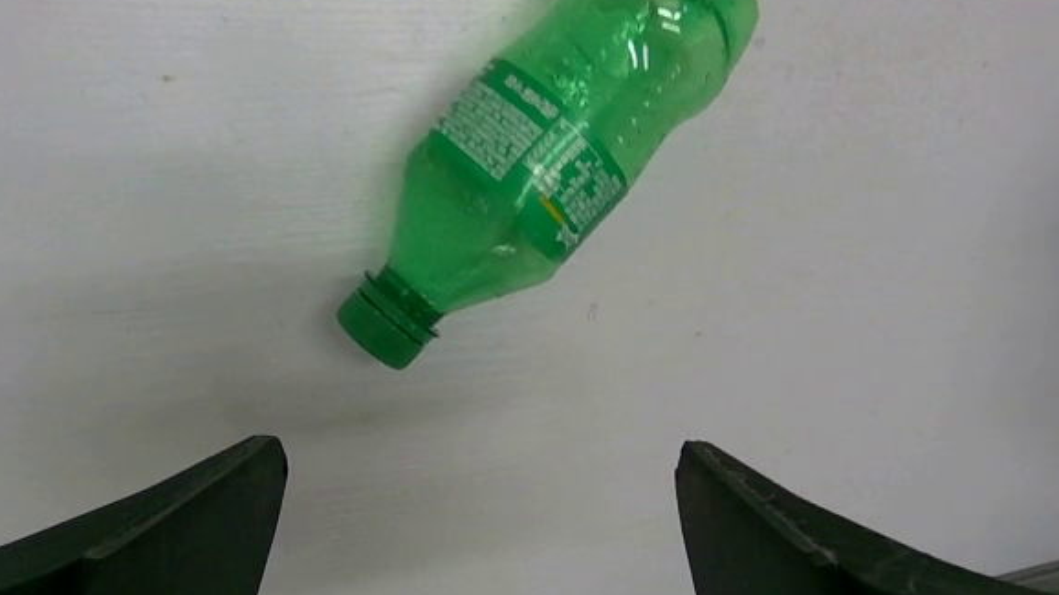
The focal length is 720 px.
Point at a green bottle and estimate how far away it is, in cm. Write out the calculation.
Position in the image: (539, 149)
Edges: (472, 84), (613, 207)
Size in the image = √((613 - 472)² + (207 - 84)²) = 187 px
Real size ≈ 5.6 cm
Depth = focal length × real size / size in the image = 720 × 5.6 / 187 = 21.6 cm
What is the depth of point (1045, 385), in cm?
39.2
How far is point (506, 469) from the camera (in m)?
0.31
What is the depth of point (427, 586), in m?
0.32
